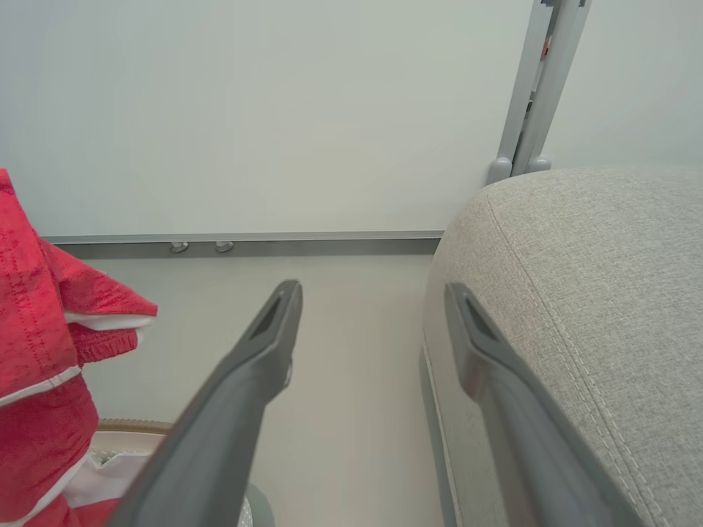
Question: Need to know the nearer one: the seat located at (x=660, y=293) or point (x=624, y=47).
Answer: The seat located at (x=660, y=293).

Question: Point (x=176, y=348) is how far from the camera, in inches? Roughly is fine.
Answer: 24 in.

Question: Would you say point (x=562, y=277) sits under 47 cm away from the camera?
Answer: Yes.

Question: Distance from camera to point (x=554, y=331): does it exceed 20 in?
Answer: No.

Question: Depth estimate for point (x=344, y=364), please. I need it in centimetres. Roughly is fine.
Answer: 59 cm.

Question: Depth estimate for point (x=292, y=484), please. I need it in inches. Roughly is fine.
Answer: 18 in.

